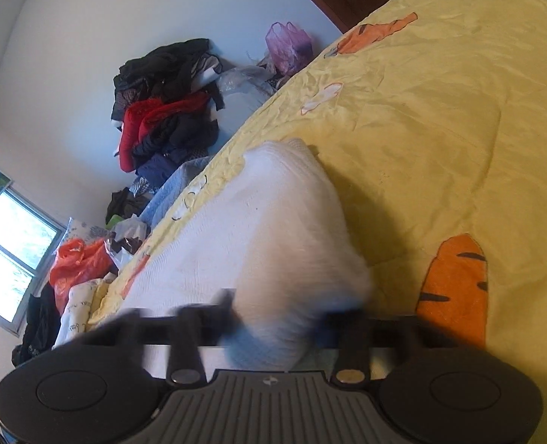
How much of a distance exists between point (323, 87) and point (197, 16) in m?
1.834

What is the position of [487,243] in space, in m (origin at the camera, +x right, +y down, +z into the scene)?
(0.092, 0.009, 0.094)

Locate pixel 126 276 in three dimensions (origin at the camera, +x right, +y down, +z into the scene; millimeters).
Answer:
(-345, 126, 584)

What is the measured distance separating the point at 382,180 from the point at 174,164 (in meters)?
1.391

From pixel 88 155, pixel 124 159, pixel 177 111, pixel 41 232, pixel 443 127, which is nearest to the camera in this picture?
pixel 443 127

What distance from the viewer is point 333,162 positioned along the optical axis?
0.705 ft

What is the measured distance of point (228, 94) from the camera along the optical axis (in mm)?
1476

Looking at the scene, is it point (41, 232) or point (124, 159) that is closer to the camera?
point (124, 159)

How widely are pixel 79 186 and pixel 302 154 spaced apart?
2.874m

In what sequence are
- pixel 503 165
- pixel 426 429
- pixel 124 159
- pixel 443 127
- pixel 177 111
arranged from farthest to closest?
1. pixel 124 159
2. pixel 177 111
3. pixel 443 127
4. pixel 503 165
5. pixel 426 429

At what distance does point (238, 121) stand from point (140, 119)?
55.2 cm

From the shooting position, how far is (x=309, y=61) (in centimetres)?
153.7

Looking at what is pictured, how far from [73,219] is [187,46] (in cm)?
164.1

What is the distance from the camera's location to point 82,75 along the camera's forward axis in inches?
64.23

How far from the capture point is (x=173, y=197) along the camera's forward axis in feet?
2.138

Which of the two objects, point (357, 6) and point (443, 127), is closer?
point (443, 127)

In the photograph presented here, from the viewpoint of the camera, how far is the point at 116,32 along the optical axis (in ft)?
4.826

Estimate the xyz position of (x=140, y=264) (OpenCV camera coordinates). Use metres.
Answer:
(-0.269, 0.085, 0.516)

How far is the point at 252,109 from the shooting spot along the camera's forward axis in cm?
147.2

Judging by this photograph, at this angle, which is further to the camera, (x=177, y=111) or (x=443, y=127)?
(x=177, y=111)

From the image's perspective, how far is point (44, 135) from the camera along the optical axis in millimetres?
1892

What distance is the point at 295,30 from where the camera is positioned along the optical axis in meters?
1.452

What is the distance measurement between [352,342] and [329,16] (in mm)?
2124
